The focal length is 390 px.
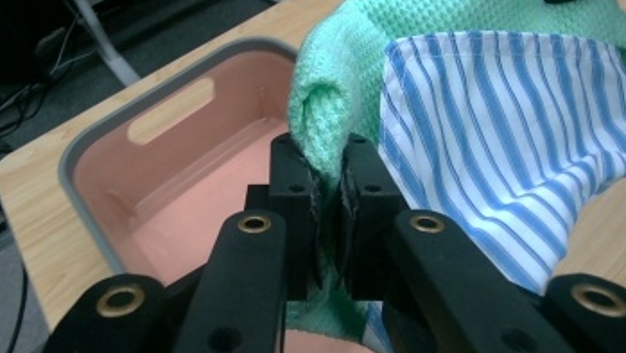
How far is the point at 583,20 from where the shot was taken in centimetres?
15.3

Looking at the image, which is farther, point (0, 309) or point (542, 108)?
point (0, 309)

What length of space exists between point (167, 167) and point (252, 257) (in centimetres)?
29.6

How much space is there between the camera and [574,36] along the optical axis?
149mm

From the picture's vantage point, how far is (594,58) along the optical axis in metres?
0.15

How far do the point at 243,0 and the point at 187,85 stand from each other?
1.70 metres

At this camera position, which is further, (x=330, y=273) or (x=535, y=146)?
(x=535, y=146)

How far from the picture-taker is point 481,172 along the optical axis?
12.1cm

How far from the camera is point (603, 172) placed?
15.0cm

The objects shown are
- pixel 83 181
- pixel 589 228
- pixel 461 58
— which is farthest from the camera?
pixel 589 228

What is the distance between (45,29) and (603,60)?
208.5cm

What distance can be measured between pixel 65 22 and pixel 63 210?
1.72 m

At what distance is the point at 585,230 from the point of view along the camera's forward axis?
290 millimetres

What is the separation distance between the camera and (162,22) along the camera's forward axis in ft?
5.84

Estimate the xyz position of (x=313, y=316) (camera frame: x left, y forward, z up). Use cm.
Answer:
(0.0, 9.8, -3.5)

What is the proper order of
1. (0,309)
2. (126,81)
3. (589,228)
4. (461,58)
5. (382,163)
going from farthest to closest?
(126,81) → (0,309) → (589,228) → (461,58) → (382,163)

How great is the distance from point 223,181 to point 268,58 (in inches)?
4.49

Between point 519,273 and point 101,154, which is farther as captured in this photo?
point 101,154

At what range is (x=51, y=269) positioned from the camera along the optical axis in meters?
0.31

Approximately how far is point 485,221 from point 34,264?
1.140 feet

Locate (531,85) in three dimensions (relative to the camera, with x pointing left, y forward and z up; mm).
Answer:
(-72, 131, 30)

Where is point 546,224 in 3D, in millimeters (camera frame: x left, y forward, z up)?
(-67, 115, -14)

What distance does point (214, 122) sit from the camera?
0.35 meters
